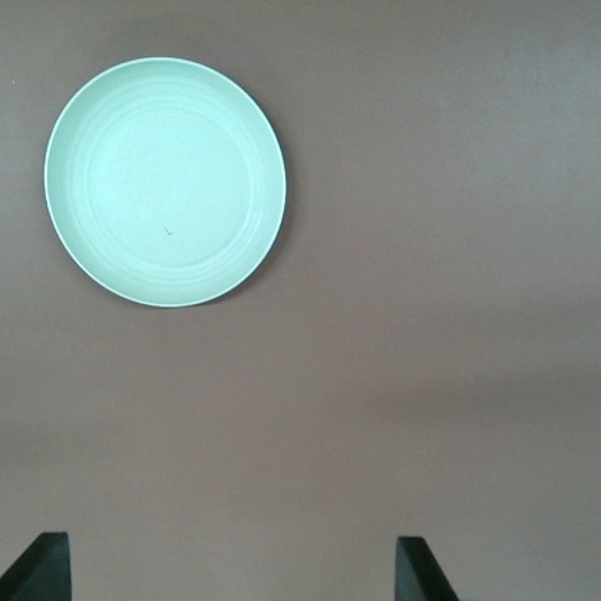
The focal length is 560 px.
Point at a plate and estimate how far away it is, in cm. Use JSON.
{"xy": [167, 180], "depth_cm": 53.6}
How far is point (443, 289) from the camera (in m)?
0.566
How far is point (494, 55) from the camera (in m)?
0.513
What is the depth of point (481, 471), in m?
0.614
